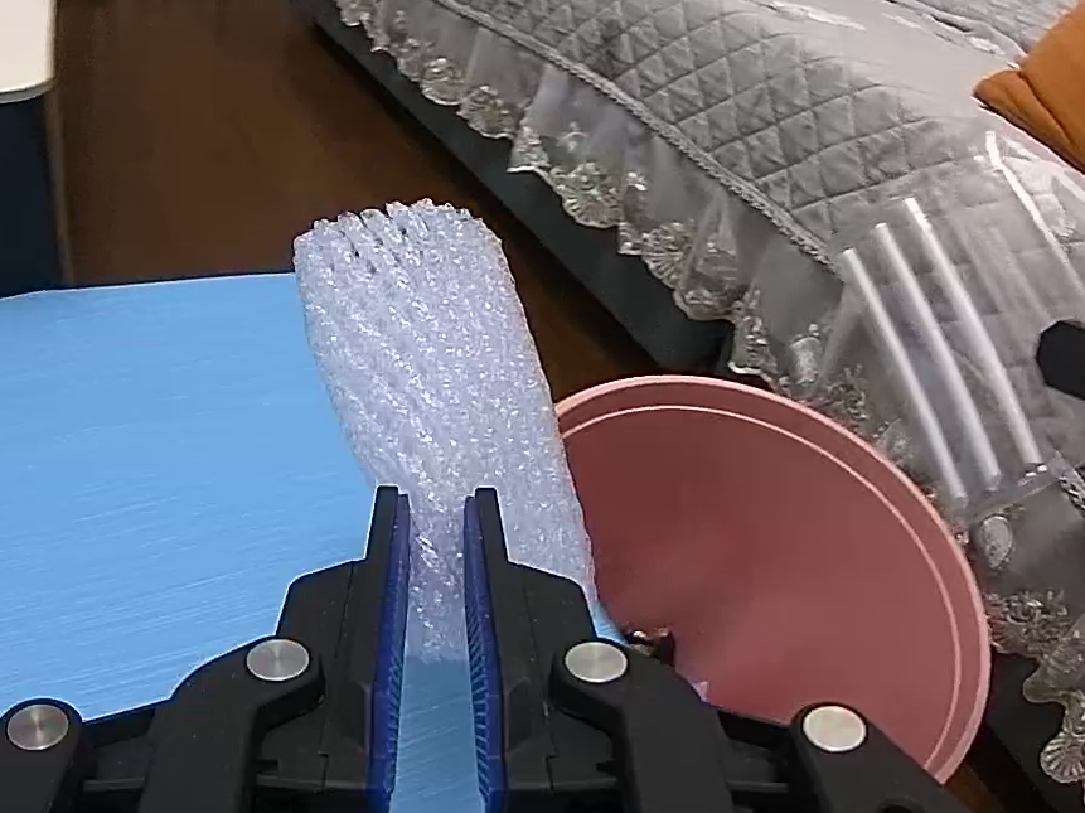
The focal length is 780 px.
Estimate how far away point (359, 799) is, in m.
0.060
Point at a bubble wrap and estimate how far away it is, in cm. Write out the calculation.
Position in the image: (413, 310)
Edges: (355, 452), (548, 391)
Size in the image = sqrt((548 - 355)**2 + (452 - 391)**2) = 202 px
Real size ~ 4.0 cm
Distance from the camera = focal length * real size / size in the image = 780 * 4.0 / 202 = 15.4 cm
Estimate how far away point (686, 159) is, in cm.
65.5
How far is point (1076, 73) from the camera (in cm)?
41.3
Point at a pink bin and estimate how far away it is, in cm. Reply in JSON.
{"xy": [750, 527], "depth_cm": 41.1}
